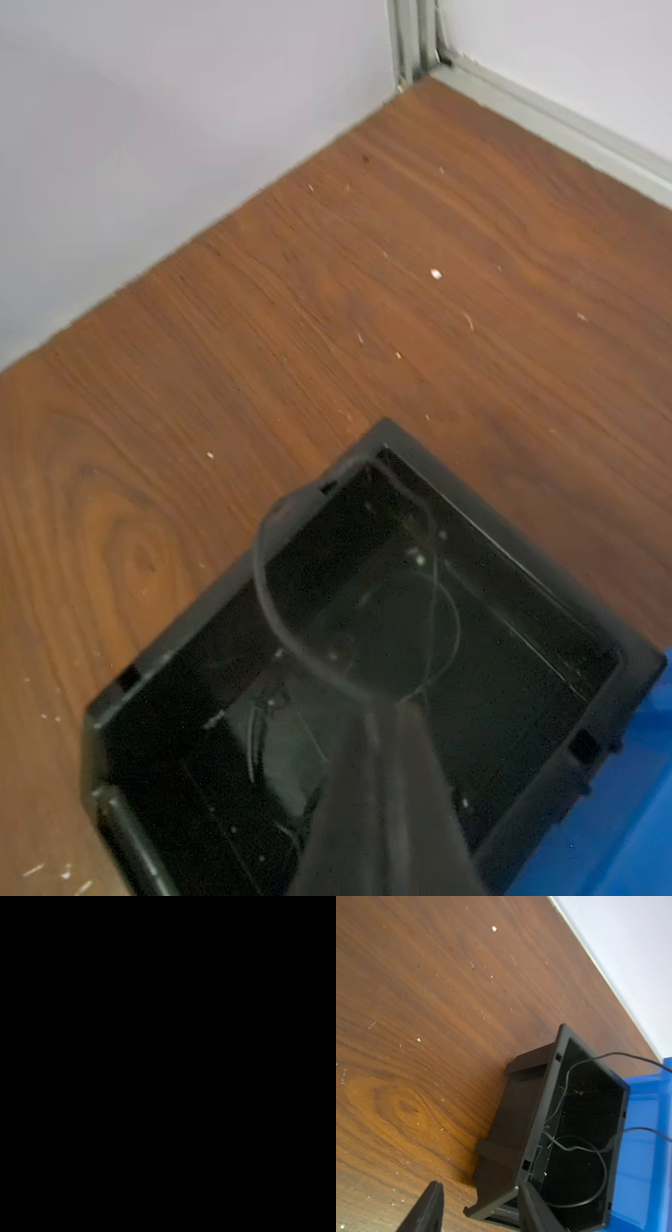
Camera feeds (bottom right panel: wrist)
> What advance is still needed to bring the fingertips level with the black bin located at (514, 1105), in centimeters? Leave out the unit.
9.9
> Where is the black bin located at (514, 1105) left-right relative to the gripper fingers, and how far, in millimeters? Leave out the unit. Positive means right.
+38
